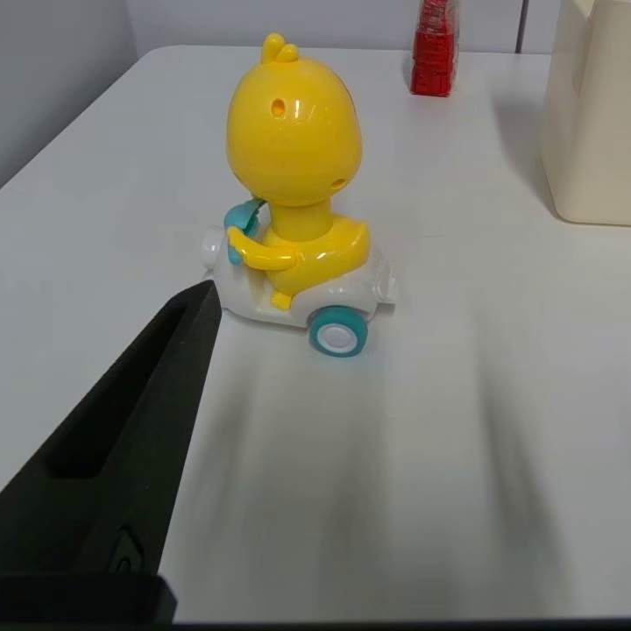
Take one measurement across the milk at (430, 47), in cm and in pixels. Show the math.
True size ≈ 3.6 cm
Edge pixels: (412, 46), (456, 49)
Size in pixels = sqrt((456 - 412)^2 + (49 - 46)^2) = 44 px
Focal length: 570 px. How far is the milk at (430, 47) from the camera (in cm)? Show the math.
Depth = focal length * true size / size in pixels = 570 * 3.6 / 44 = 46.6 cm
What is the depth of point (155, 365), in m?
0.10
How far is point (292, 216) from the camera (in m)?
0.23
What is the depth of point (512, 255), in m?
0.32
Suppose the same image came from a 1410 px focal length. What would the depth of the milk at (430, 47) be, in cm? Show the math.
Depth = focal length * true size / size in pixels = 1410 * 3.6 / 44 = 115.4 cm
